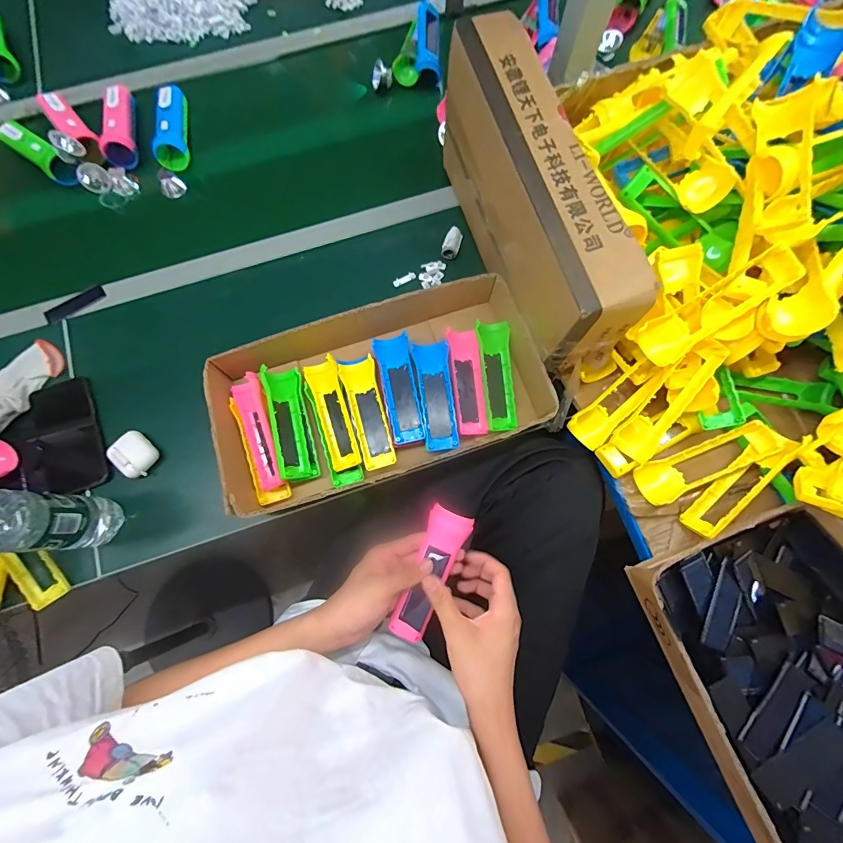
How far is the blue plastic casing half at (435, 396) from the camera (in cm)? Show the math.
Endpoints: (429, 344), (441, 452)
Actual size ≈ 15.1 cm
Apparent size = sqrt((441 - 429)^2 + (452 - 344)^2) = 109 px
Focal length ≈ 400 px
Depth = focal length * actual size / apparent size = 400 * 15.1 / 109 = 55.4 cm
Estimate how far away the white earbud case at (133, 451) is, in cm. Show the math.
Endpoints: (113, 442), (147, 475)
Actual size ≈ 6.5 cm
Apparent size = sqrt((147 - 113)^2 + (475 - 442)^2) = 47 px
Depth = focal length * actual size / apparent size = 400 * 6.5 / 47 = 55.3 cm
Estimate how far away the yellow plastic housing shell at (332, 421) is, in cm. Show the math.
Endpoints: (318, 363), (349, 470)
Actual size ≈ 15.2 cm
Apparent size = sqrt((349 - 318)^2 + (470 - 363)^2) = 111 px
Depth = focal length * actual size / apparent size = 400 * 15.2 / 111 = 54.8 cm
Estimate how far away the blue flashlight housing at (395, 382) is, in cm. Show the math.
Endpoints: (389, 337), (414, 444)
Actual size ≈ 15.2 cm
Apparent size = sqrt((414 - 389)^2 + (444 - 337)^2) = 110 px
Depth = focal length * actual size / apparent size = 400 * 15.2 / 110 = 55.3 cm
